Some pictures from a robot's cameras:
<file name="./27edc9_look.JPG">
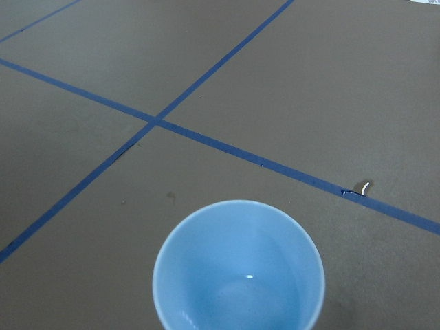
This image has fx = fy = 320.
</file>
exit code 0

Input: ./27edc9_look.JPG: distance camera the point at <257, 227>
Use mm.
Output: The depth of the point at <257, 227> is 181 millimeters.
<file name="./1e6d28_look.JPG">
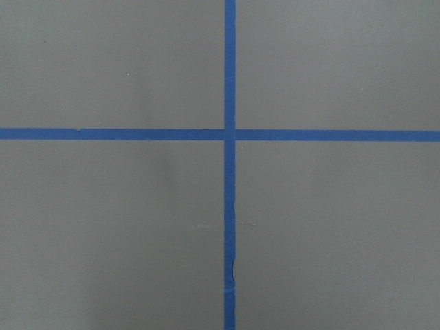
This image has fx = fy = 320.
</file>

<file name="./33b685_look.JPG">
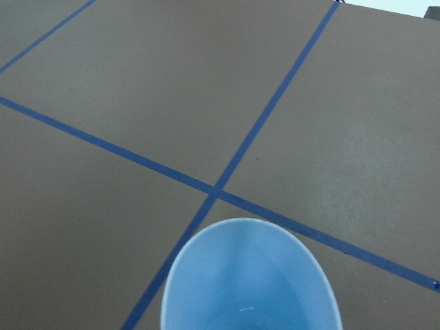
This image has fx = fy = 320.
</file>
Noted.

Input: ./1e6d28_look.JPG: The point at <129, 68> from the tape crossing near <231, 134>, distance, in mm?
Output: The tape crossing near <231, 134> lies at a distance from the point at <129, 68> of about 108 millimeters.
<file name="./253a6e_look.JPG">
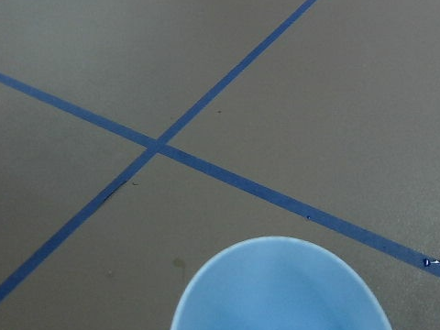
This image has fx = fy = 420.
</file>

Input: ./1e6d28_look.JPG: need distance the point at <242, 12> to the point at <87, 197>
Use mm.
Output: The real-world distance between the point at <242, 12> and the point at <87, 197> is approximately 215 millimeters.
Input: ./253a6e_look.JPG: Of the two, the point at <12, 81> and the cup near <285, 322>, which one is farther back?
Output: In terms of distance to the camera, between the point at <12, 81> and the cup near <285, 322> the larger belongs to the point at <12, 81>.
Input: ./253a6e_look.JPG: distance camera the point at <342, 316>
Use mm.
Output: The estimated depth of the point at <342, 316> from the camera is 173 millimeters.
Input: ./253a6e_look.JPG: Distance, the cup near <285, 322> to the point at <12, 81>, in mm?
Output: In the real scene, the cup near <285, 322> and the point at <12, 81> are separated by 366 millimeters, point to point.
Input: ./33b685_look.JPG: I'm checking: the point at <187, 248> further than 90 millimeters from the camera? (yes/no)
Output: yes
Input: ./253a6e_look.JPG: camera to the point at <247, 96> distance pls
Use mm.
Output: The distance from the camera to the point at <247, 96> comes out to 366 millimeters.
